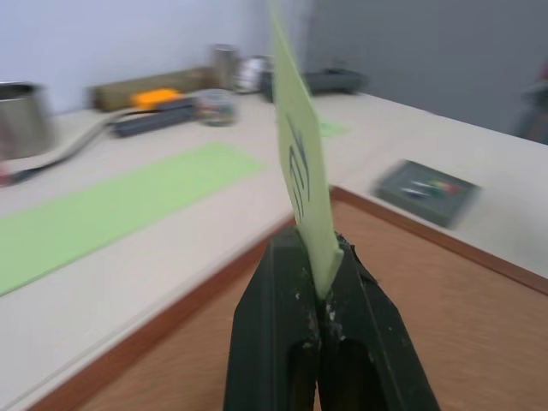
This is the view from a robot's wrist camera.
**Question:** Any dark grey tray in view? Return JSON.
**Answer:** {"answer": true}

